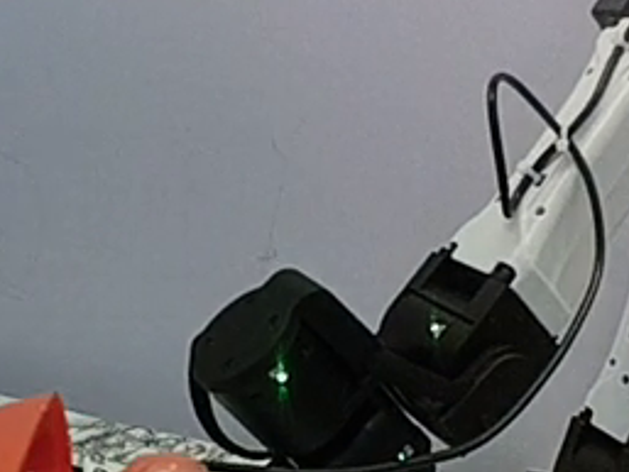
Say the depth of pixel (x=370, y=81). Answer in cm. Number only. 72.8
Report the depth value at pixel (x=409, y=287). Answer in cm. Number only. 42.7
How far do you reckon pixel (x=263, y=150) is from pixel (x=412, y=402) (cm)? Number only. 42.3
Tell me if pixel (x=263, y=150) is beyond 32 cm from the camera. yes
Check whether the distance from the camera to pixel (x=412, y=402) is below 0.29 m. no
